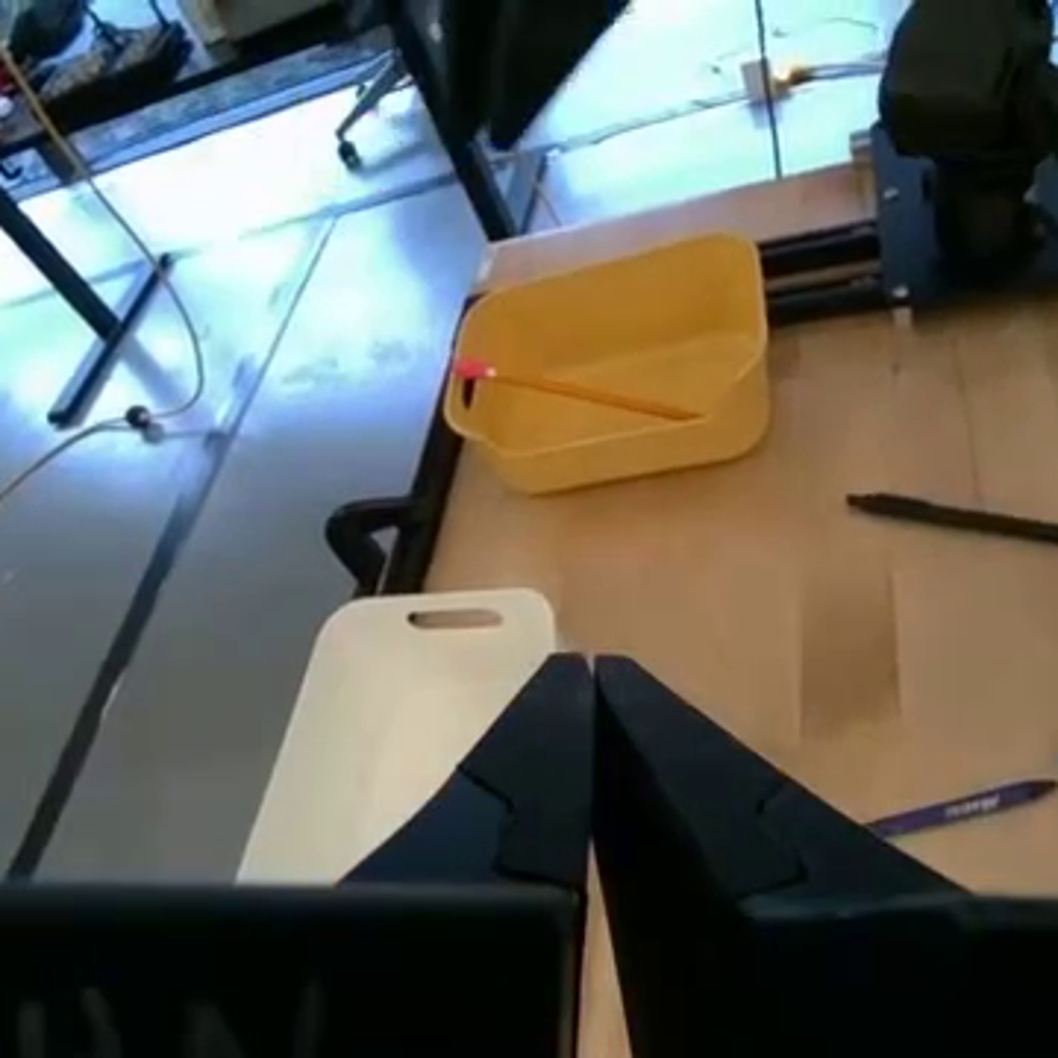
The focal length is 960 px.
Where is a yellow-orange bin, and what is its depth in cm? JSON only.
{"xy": [615, 365], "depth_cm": 68.8}
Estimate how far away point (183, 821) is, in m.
1.653
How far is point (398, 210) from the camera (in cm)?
277.0
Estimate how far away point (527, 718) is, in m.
0.087
